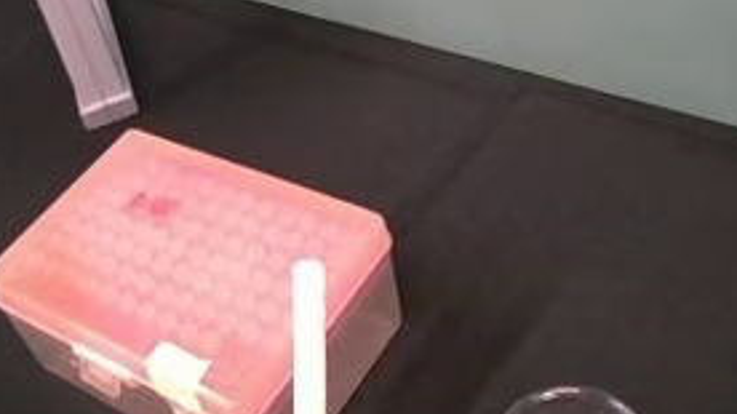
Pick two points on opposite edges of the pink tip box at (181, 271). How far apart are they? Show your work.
Physical size ≈ 12.3 cm
Endpoints: (64, 193), (355, 387)
Size in the image = √((355 - 64)² + (387 - 193)²) = 350 px
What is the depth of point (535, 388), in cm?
33.8
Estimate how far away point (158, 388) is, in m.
0.318
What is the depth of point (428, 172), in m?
0.421
